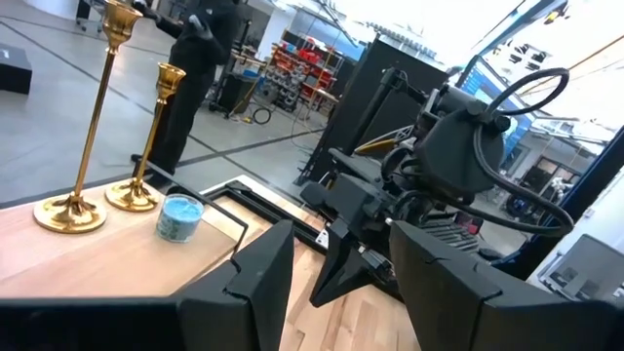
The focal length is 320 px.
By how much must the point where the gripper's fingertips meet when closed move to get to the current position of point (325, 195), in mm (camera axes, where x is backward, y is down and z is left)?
(-215, -2, -1)

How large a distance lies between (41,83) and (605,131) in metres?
5.950

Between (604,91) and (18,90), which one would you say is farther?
(604,91)

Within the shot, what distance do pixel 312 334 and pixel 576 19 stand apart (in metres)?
4.994

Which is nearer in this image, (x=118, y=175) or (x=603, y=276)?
(x=118, y=175)

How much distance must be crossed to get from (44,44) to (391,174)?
13.996 feet

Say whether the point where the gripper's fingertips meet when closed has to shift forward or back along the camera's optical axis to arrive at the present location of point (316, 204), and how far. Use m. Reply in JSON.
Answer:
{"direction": "forward", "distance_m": 0.222}

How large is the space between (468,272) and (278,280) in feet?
0.146

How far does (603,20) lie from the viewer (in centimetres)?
364.6

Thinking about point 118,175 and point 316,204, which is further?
point 118,175

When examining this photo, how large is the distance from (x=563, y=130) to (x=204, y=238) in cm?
492.9

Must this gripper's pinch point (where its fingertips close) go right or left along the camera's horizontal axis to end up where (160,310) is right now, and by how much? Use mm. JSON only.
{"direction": "left", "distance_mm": 27}

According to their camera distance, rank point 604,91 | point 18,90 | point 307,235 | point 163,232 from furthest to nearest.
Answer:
point 604,91 → point 18,90 → point 307,235 → point 163,232

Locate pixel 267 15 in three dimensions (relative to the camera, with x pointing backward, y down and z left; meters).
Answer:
(-4.365, -2.277, 0.655)

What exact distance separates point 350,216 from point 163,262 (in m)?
0.238

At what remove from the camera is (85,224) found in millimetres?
363

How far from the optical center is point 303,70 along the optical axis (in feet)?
14.899

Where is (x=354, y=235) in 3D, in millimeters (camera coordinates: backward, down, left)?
(-301, 54, -38)

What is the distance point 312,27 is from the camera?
14.291ft

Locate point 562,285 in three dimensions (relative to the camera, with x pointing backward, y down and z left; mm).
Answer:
(-3133, 1067, -2483)

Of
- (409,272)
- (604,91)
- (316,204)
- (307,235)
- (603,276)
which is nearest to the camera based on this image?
(409,272)

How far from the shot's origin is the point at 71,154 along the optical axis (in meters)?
1.961

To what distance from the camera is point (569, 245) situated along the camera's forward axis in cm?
321.0

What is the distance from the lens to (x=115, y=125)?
245.5 centimetres

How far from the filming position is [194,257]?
1.341 feet

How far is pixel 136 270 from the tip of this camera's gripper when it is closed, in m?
0.326

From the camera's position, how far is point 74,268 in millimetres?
314
